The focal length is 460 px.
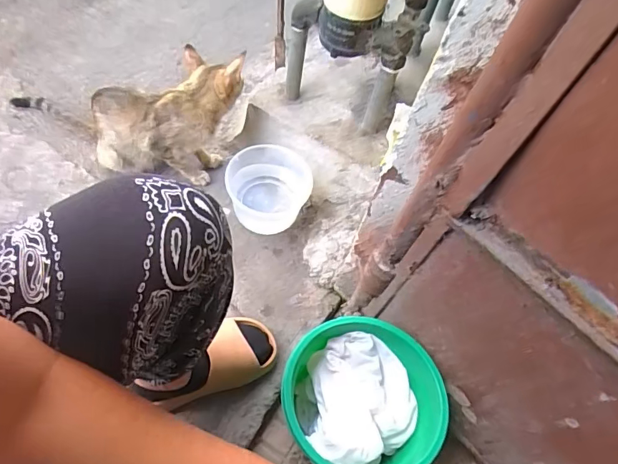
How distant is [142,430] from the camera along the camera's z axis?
11.71 inches

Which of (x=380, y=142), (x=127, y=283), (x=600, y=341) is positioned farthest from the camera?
(x=380, y=142)

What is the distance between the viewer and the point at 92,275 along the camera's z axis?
0.913 feet

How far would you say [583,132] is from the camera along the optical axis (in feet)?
1.064

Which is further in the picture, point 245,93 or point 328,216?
point 245,93

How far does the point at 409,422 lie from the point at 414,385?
48mm

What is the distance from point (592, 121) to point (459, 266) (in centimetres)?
19.8

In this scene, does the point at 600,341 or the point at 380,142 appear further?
the point at 380,142

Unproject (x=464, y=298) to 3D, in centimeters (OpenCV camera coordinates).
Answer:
(16.0, 7.0, 49.8)

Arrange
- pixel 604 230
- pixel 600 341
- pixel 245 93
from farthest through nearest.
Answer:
pixel 245 93 → pixel 600 341 → pixel 604 230

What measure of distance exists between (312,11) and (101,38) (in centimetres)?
62.6

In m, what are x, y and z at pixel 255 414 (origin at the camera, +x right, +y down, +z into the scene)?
(-0.079, 0.262, 0.647)

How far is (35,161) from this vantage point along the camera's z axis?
2.671 feet

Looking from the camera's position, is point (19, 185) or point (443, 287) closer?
point (443, 287)

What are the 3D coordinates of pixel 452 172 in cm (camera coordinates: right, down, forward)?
(12.2, -5.1, 41.4)

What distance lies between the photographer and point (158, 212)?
288mm

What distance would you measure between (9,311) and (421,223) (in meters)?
0.374

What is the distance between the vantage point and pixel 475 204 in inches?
16.45

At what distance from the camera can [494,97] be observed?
352 millimetres

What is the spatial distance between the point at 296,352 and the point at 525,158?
347 millimetres

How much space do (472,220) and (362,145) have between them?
1.259 ft

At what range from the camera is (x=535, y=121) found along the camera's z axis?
13.58 inches

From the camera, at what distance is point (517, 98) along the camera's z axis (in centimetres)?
34.5
